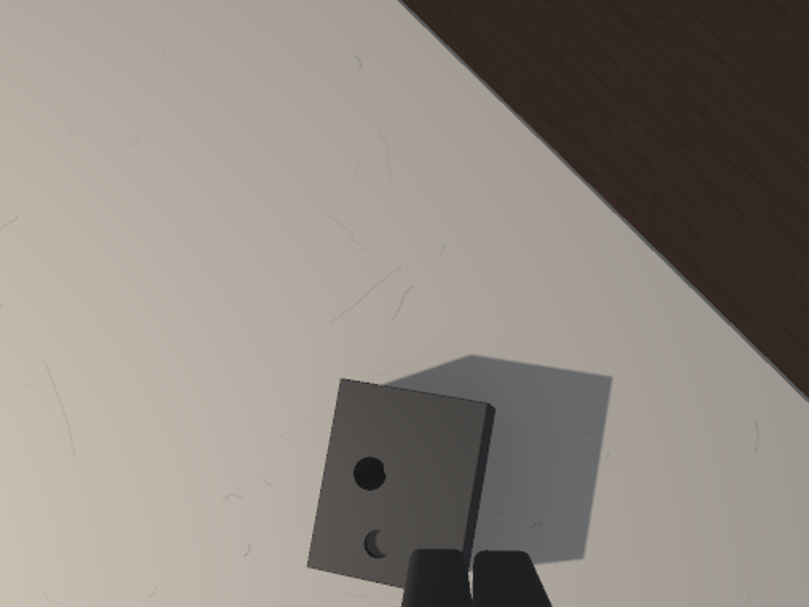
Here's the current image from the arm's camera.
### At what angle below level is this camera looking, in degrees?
about 76 degrees

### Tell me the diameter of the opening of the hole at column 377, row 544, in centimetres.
about 1.1 centimeters

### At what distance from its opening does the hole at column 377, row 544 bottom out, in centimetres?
about 0.4 centimeters

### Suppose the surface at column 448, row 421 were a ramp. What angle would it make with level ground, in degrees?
about 0 degrees

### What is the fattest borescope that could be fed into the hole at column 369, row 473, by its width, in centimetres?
about 1.3 centimeters

